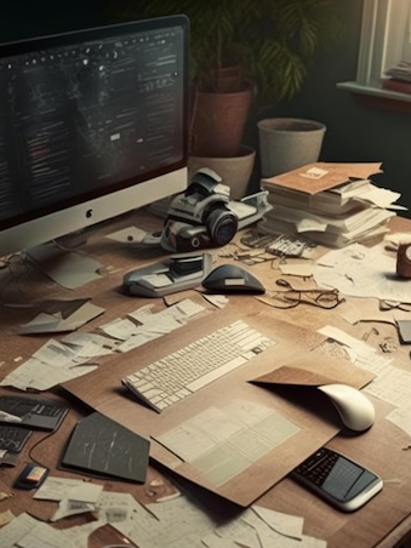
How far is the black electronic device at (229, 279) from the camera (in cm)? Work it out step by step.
Edges: (201, 284), (263, 286)
Real size parallel to the image plane ≈ 14.2 cm
Size in the image = √((263 − 201)² + (286 − 284)²) = 62 px
Focal length ≈ 810 px
Depth = focal length × real size ÷ size in the image = 810 × 14.2 ÷ 62 = 185.5 cm
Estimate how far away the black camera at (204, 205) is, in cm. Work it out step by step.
Edges: (200, 169), (200, 249)
Real size parallel to the image plane ≈ 20.5 cm
Size in the image = 249 − 169 = 80 px
Depth = focal length × real size ÷ size in the image = 810 × 20.5 ÷ 80 = 207.6 cm
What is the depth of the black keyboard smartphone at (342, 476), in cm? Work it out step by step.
Edges: (306, 459), (370, 500)
Real size parallel to the image plane ≈ 11.7 cm
Size in the image = √((370 − 306)² + (500 − 459)²) = 76 px
Depth = focal length × real size ÷ size in the image = 810 × 11.7 ÷ 76 = 124.7 cm
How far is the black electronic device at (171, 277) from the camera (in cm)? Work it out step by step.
Edges: (121, 287), (212, 262)
Real size parallel to the image plane ≈ 21.8 cm
Size in the image = √((212 − 121)² + (287 − 262)²) = 94 px
Depth = focal length × real size ÷ size in the image = 810 × 21.8 ÷ 94 = 187.9 cm
